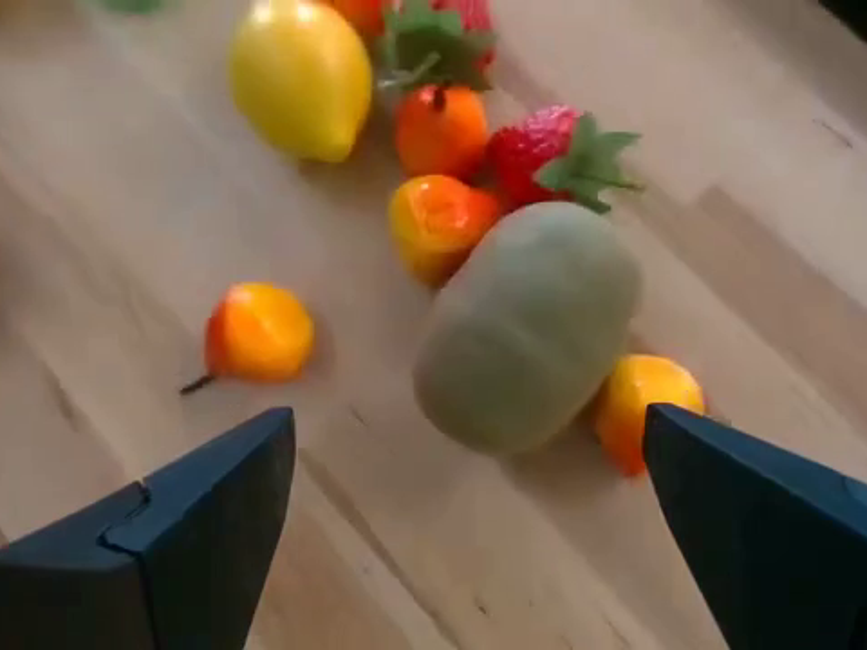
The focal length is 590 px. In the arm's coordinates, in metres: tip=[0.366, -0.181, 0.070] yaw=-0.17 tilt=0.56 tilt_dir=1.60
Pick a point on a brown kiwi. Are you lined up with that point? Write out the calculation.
Brown kiwi: at (528, 325)
Going straight down, the gripper lands at: (486, 428)
Error right in the image ≈ 0.011 m
Error up in the image ≈ 0.025 m
Image right, in the arm's axes = (cos(yaw), sin(yaw)) = (cos(-0.17), sin(-0.17)) = (0.986, -0.169)
Image up, in the arm's axes = (-sin(yaw), cos(yaw)) = (0.169, 0.986)
Move = error right × image right + error up × image up = 0.011 × (0.986, -0.169) + 0.025 × (0.169, 0.986) = (0.015, 0.023) m
Goal = tip + move = (0.366, -0.181) + (0.015, 0.023) = (0.381, -0.158) m
Length of the move = √(0.015² + 0.023²) = 0.027 m
Lined up (within 0.02 m)? 0.027 ≥ 0.02, so no
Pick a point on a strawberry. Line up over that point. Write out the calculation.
Strawberry: at (553, 154)
Going straight down, the gripper lands at: (486, 428)
Error right in the image ≈ 0.020 m
Error up in the image ≈ 0.078 m
Image right, in the arm's axes = (cos(yaw), sin(yaw)) = (cos(-0.17), sin(-0.17)) = (0.986, -0.169)
Image up, in the arm's axes = (-sin(yaw), cos(yaw)) = (0.169, 0.986)
Move = error right × image right + error up × image up = 0.020 × (0.986, -0.169) + 0.078 × (0.169, 0.986) = (0.033, 0.074) m
Goal = tip + move = (0.366, -0.181) + (0.033, 0.074) = (0.399, -0.107) m
Length of the move = √(0.033² + 0.074²) = 0.081 m
Lined up to begin with (within 0.02 m)? 0.081 ≥ 0.02, so no
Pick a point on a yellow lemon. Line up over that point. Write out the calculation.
Yellow lemon: at (300, 73)
Going straight down, the gripper lands at: (486, 428)
Error right in the image ≈ -0.052 m
Error up in the image ≈ 0.102 m
Image right, in the arm's axes = (cos(yaw), sin(yaw)) = (cos(-0.17), sin(-0.17)) = (0.986, -0.169)
Image up, in the arm's axes = (-sin(yaw), cos(yaw)) = (0.169, 0.986)
Move = error right × image right + error up × image up = -0.052 × (0.986, -0.169) + 0.102 × (0.169, 0.986) = (-0.034, 0.109) m
Goal = tip + move = (0.366, -0.181) + (-0.034, 0.109) = (0.332, -0.072) m
Length of the move = √((-0.034)² + 0.109²) = 0.114 m
Lined up to begin with (within 0.02 m)? 0.114 ≥ 0.02, so no
